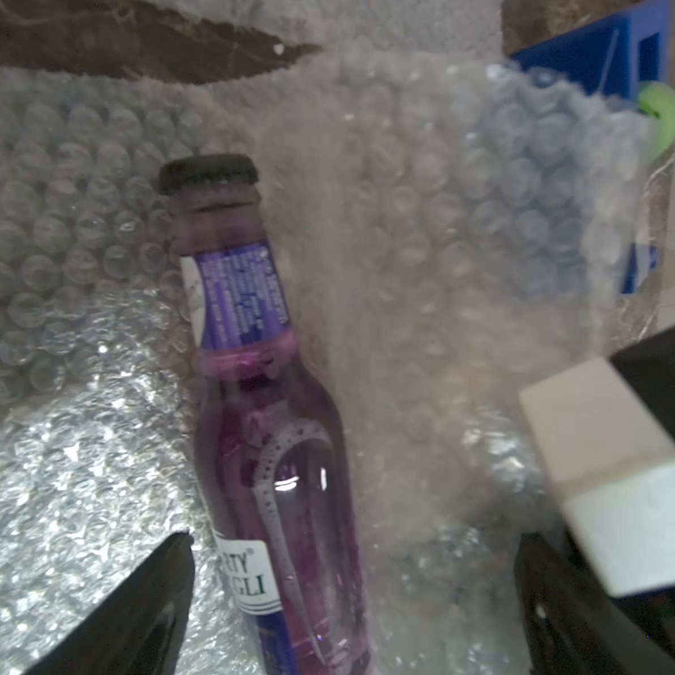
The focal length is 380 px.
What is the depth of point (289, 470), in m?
0.12
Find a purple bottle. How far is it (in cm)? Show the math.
Position in the image: (269, 432)
Edge pixels: (197, 428), (337, 410)
Span in pixels = √((337 - 197)² + (428 - 410)²) = 141 px
Real span ≈ 4.4 cm
Depth = focal length × real span / span in pixels = 380 × 4.4 / 141 = 11.9 cm
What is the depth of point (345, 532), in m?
0.13
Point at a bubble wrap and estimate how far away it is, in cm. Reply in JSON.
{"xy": [8, 388], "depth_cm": 11.5}
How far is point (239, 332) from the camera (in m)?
0.11
